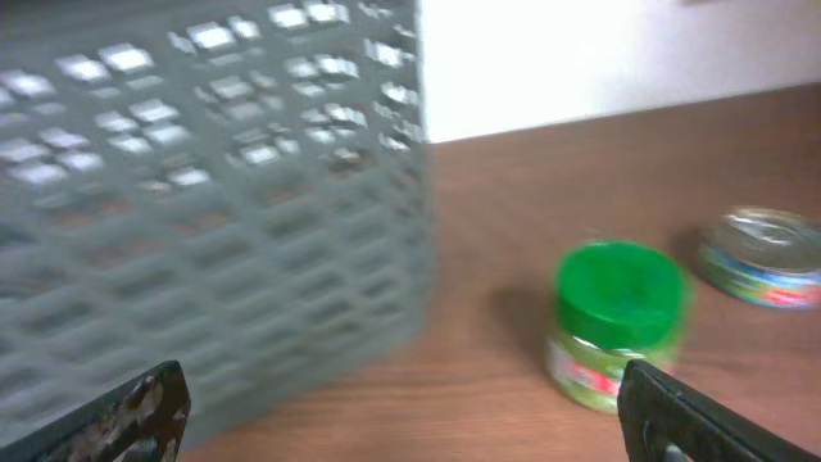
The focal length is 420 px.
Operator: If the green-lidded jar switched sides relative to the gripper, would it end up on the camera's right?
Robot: no
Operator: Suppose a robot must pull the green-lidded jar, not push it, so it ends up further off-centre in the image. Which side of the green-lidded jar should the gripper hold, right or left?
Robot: right
